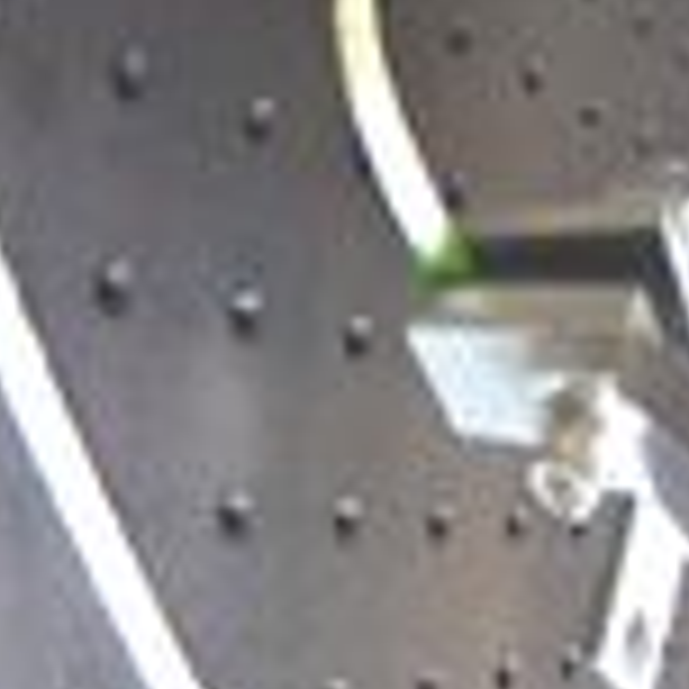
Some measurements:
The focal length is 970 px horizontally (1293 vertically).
How far away does point (548, 22) sit from the point where this was shot? I need it in centimetres.
around 21.3cm
Measure point (548, 22) to point (539, 194), straight line. I need it in centimetres.
around 3.1cm
Could you estimate how far point (4, 40) is from the camera? I need it in centimetres.
around 12.8cm
farther from camera: point (49, 4) or point (394, 575)?
point (394, 575)
